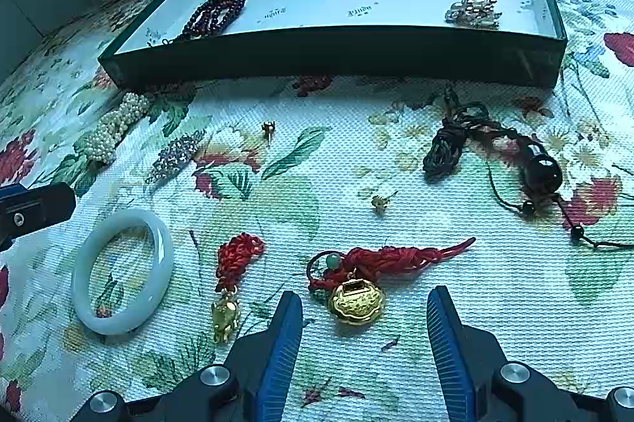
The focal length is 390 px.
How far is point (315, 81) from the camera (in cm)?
22.7
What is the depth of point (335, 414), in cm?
12.6
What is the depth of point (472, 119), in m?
0.18
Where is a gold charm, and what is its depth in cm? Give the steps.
Position in the image: (355, 302)
Edge pixels: (340, 285), (375, 319)
Size in the image = sqrt((375 - 340)^2 + (319 - 285)^2) = 49 px
True size: about 1.8 cm
Depth = focal length * true size / size in the image = 390 * 1.8 / 49 = 14.3 cm
